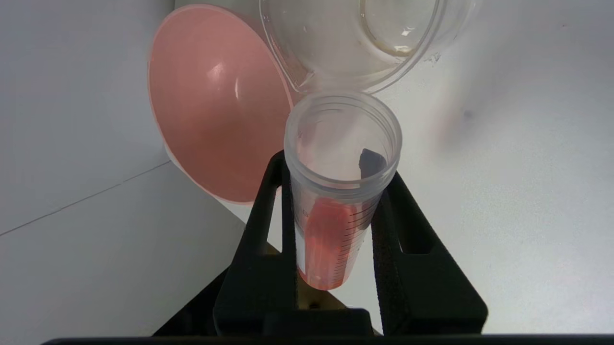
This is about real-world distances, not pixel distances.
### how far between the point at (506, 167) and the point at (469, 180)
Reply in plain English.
Straight-line distance, the point at (506, 167) to the point at (469, 180): 2.5 cm.

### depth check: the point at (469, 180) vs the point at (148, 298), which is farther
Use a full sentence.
As for the point at (469, 180) and the point at (148, 298), the farther away is the point at (148, 298).

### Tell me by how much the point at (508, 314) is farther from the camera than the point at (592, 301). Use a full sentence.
The distance from the camera to the point at (508, 314) exceeds that to the point at (592, 301) by 3.7 cm.

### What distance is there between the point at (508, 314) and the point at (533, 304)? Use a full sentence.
A straight line from the point at (508, 314) to the point at (533, 304) would be 2.3 cm long.

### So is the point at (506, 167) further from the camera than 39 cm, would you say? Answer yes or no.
No.

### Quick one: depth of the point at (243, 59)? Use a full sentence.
From the lens, the point at (243, 59) is about 27.0 cm away.

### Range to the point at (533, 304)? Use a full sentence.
From where the picture was taken, the point at (533, 304) is about 23.8 cm away.

